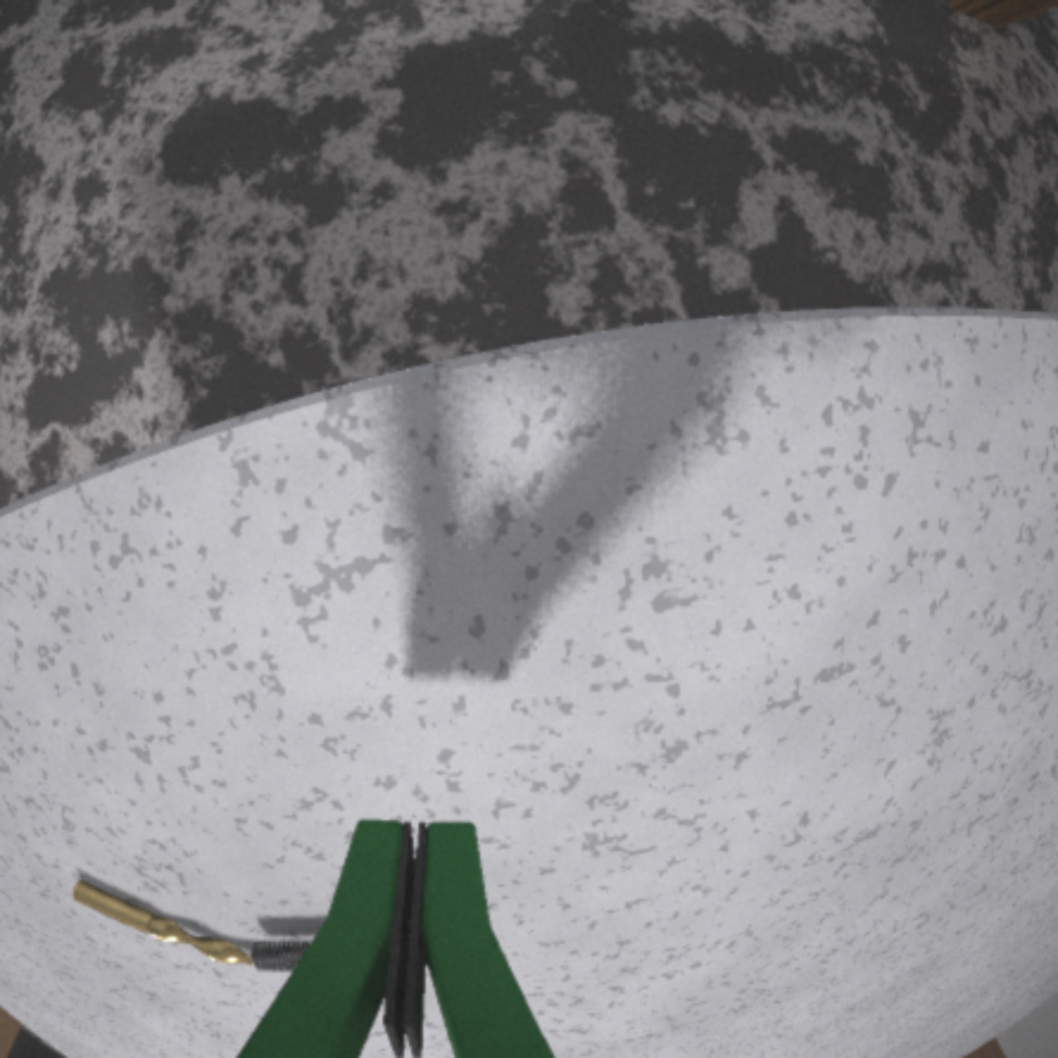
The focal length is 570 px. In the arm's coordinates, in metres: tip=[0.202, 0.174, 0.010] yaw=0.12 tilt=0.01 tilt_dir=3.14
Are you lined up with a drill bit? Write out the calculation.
Drill bit: at (155, 923)
Where the gripper would land: (429, 737)
Offset right in the picture ≈ -0.110 m
Offset up in the picture ≈ -0.099 m
Picture right, in the arm's axes = (cos(yaw), sin(yaw)) = (cos(0.12), sin(0.12)) = (0.993, 0.120)
Picture up, in the arm's axes = (-sin(yaw), cos(yaw)) = (-0.120, 0.993)
Move = offset right × picture right + offset up × picture up = -0.110 × (0.993, 0.120) + (-0.099) × (-0.120, 0.993) = (-0.097, -0.112) m
Target = tip + move = (0.202, 0.174) + (-0.097, -0.112) = (0.105, 0.062) m
Length of the move = √((-0.097)² + (-0.112)²) = 0.148 m
Lined up (within 0.02 m)? 0.148 ≥ 0.02, so no
